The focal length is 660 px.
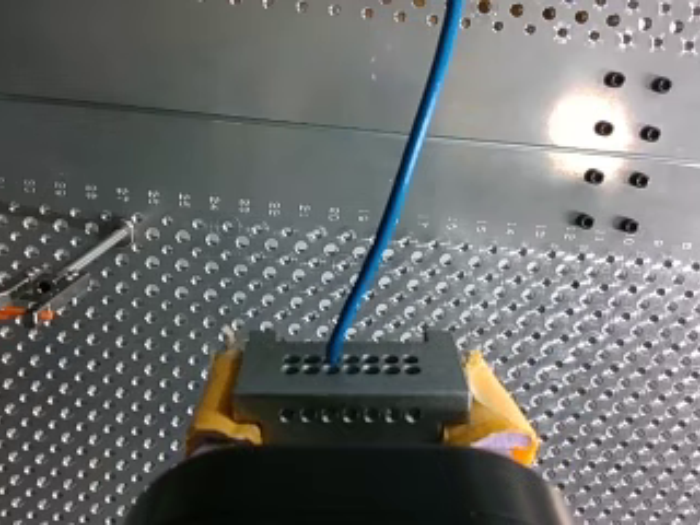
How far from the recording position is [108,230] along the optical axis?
44.1 cm

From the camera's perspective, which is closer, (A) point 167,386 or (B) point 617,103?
(B) point 617,103

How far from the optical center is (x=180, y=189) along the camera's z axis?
0.43 metres

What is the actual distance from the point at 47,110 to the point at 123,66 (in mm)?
57

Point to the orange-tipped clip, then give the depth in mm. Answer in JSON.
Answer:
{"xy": [29, 298], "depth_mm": 303}

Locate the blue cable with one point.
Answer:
[397, 184]

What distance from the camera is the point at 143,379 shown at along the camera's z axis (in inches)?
18.57

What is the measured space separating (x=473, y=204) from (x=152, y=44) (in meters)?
0.23

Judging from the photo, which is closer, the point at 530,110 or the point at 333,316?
the point at 530,110

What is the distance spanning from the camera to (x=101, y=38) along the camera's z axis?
0.41m

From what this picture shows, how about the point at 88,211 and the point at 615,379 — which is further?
the point at 615,379

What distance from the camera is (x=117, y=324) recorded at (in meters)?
0.46

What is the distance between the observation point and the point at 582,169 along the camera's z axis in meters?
0.43

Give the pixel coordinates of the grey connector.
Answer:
[351,368]

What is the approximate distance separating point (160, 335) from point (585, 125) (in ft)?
1.04

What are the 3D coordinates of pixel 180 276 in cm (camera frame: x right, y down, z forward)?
(-11.6, 1.0, 45.1)

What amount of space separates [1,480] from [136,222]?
0.763ft

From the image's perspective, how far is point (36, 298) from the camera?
0.30 meters

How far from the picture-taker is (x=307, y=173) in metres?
0.43

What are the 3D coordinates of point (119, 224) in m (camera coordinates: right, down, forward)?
(-0.154, -0.025, 0.439)
